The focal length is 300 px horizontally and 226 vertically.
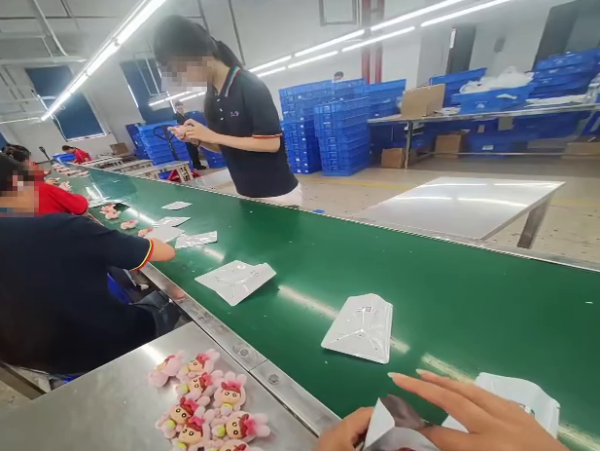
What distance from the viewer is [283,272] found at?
1290mm

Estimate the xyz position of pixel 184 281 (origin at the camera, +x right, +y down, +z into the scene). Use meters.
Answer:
(-0.307, 0.198, 0.755)

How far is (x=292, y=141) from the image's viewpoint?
13.555ft

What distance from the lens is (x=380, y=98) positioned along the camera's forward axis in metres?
4.198

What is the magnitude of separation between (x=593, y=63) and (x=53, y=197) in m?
5.342

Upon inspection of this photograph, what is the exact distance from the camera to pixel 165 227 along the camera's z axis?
1.127 metres

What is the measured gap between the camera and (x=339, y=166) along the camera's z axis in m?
4.032

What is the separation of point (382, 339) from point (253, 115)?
1.022 meters

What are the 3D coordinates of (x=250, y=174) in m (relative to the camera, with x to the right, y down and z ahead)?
(-0.209, -0.272, 1.284)

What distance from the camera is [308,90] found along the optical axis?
12.306 ft

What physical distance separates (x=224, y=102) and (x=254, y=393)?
1208mm

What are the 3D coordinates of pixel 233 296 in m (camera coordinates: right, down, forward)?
(-0.150, 0.211, 0.645)

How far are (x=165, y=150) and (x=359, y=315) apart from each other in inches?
188.10

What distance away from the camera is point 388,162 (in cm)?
433.5

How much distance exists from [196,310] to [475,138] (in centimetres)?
458.6

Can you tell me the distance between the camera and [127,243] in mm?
698

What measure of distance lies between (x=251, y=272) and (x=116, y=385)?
38.6cm

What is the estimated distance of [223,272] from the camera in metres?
0.735
